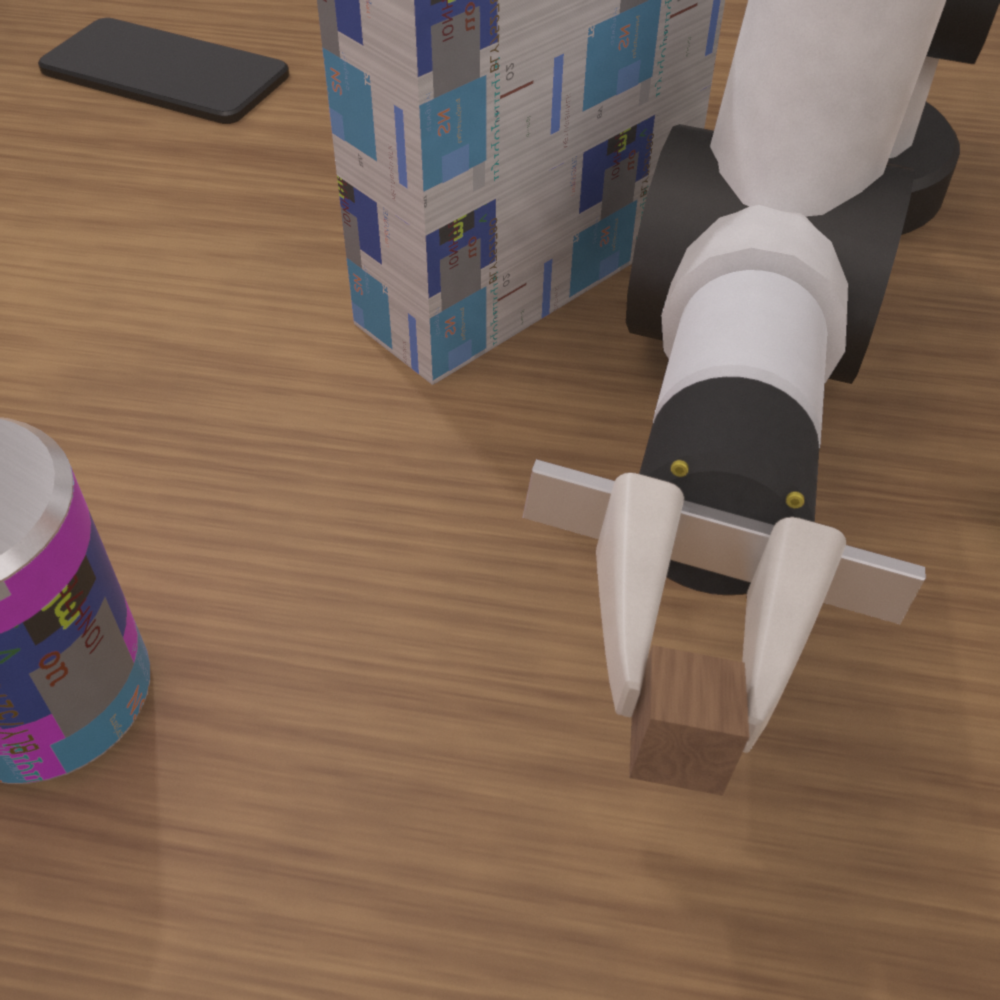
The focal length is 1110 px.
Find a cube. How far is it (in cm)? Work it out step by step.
Pixel: (689, 721)
Opposite edges: (679, 787), (704, 655)
Span in pixels = √((704 − 679)² + (787 − 655)²) = 134 px
True span ≈ 3.3 cm
Depth = focal length × true span / span in pixels = 1110 × 3.3 / 134 = 27.3 cm
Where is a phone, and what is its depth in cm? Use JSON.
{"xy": [165, 69], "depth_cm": 68.5}
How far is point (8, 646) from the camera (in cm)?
32.5
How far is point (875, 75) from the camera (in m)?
0.404
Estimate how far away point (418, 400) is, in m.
0.508
